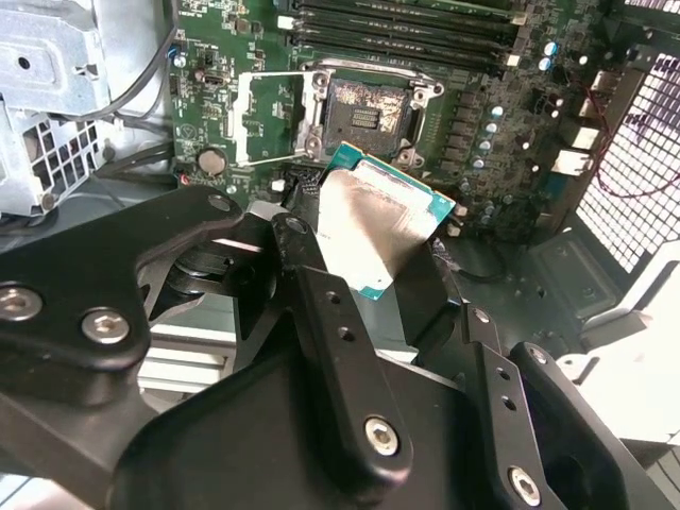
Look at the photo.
Question: How far would I have to move to get from the spot at pixel (640,185) to the cpu cover @ (267,116) in a straight line, in inches?
Answer: 9.8 in

Question: Could you estimate how much farther the spot at pixel (71,56) is from the camera than the spot at pixel (289,341), in inches?
Answer: 5.1 in

Question: The cpu cover @ (267,116) is less than 25 in from camera, true? Answer yes or no.
Answer: yes

Question: Find out if the spot at pixel (289,421) is farther than 4.5 in from the camera
Answer yes or no.
Answer: no

Question: Work out how far the spot at pixel (289,421) is from the spot at pixel (289,341). In inches, please.
Answer: 0.9 in

